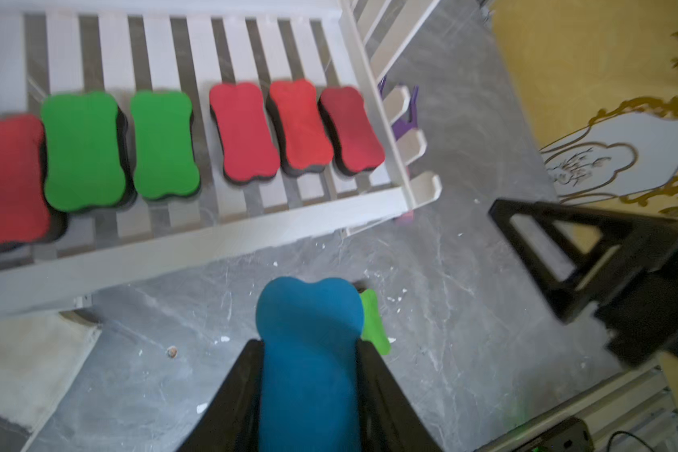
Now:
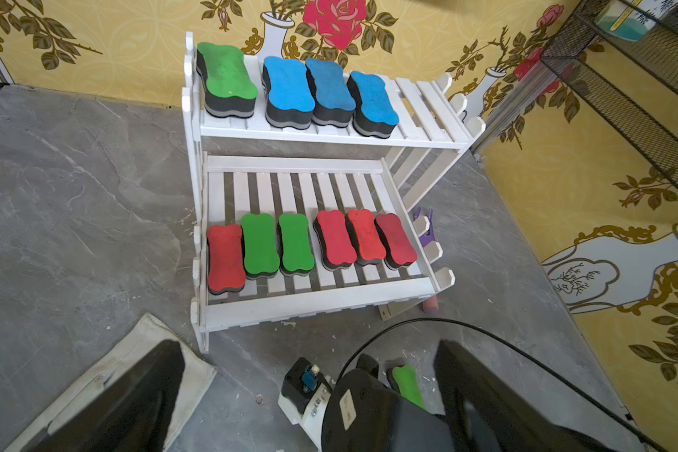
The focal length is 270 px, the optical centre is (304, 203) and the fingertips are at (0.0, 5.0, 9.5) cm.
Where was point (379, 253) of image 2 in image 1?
[322, 156]
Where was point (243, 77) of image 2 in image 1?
out of view
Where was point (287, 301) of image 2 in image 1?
[154, 249]
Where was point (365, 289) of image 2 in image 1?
[297, 215]
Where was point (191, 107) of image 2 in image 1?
out of view
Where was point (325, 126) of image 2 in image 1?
out of view
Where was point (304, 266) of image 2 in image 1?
[179, 188]
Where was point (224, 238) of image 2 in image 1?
[0, 145]
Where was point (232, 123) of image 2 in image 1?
out of view
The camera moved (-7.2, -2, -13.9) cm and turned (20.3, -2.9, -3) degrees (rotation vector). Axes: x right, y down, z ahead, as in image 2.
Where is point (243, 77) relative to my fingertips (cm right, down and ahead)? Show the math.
Same point in image 1: out of view, so can't triangulate
Estimated depth ≈ 21.7 cm
Right of the camera ≈ -4.9 cm
Down from the camera ≈ -9.5 cm
Offset = (right, down, depth) − fingertips = (-4.9, -9.5, 21.7) − (0.0, 5.0, 9.5) = (-4.9, -14.5, 12.2) cm
Between the fingers? no
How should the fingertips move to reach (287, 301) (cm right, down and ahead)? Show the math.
Same point in image 1: (154, 249)
Lens distortion: small
Without the rotation = (154, 249) rotated by (-20.3, 2.9, 3) degrees = (149, 347)
Shift in x = 149 − 287 = -138 px
Pixels from centre = 149 − 304 = -155 px
Depth = (focal length × move right − pixels from centre × move ahead) / shift = (270 × (-7.2) − (-155) × (-13.9)) / (-138) = (-1944 − 2154.5) / (-138) = -4098.5 / (-138) = 29.7 cm
Right of the camera ≈ -1.8 cm
Down from the camera ≈ 10.1 cm
Offset = (right, down, depth) − fingertips = (-1.8, 10.1, 29.7) − (0.0, 5.0, 9.5) = (-1.8, 5.1, 20.2) cm
Between the fingers? no
